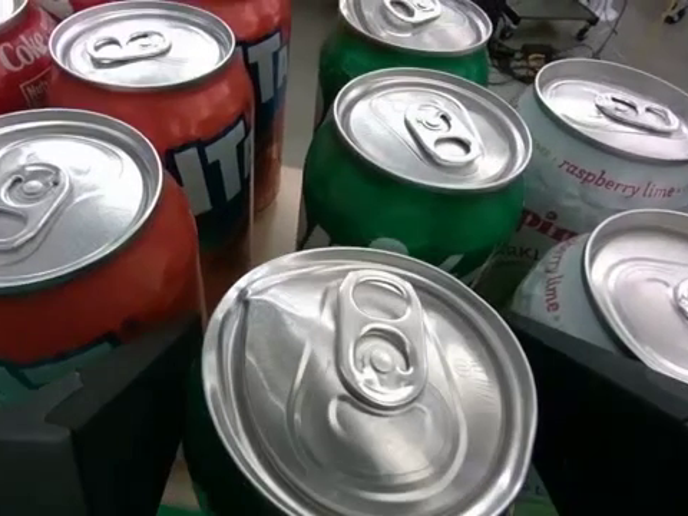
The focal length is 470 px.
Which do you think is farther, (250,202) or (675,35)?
(675,35)

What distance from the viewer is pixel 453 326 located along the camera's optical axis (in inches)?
3.34

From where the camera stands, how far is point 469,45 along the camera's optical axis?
16.4 centimetres

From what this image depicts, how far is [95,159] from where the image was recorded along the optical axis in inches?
3.97

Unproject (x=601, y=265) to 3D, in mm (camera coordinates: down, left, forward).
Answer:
(2, -55, 104)

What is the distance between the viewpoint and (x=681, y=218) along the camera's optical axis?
0.116 meters

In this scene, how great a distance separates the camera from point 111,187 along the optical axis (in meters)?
0.097

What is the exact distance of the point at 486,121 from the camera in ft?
0.429

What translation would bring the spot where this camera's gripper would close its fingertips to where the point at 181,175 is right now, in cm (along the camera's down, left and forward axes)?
(-4.3, 5.2, 2.7)

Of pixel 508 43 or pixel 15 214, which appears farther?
pixel 508 43

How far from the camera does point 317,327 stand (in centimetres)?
7.7

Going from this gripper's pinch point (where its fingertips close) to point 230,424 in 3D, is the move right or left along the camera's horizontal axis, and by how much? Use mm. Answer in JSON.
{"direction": "left", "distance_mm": 20}

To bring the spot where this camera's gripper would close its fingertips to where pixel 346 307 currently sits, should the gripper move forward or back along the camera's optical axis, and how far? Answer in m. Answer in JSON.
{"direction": "back", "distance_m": 0.032}

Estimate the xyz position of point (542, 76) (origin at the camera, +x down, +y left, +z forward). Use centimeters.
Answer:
(-5.8, -6.4, 15.3)

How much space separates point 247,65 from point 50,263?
125mm

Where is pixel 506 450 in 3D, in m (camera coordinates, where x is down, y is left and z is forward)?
(0.029, -0.025, 0.072)

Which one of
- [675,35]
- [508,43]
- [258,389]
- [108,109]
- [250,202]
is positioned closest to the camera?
[258,389]

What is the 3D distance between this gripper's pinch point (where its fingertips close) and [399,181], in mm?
38

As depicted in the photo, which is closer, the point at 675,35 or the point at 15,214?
the point at 15,214

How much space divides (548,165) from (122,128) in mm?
119

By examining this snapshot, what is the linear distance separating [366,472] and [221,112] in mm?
109

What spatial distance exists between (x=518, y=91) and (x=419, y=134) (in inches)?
100.40

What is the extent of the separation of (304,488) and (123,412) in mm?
28

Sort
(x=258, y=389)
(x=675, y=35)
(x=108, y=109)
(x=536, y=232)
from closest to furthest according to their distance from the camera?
(x=258, y=389) < (x=108, y=109) < (x=536, y=232) < (x=675, y=35)

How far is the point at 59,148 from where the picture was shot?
10.1cm

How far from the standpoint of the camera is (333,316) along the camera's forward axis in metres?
0.079

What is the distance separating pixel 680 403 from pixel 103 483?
3.16 inches
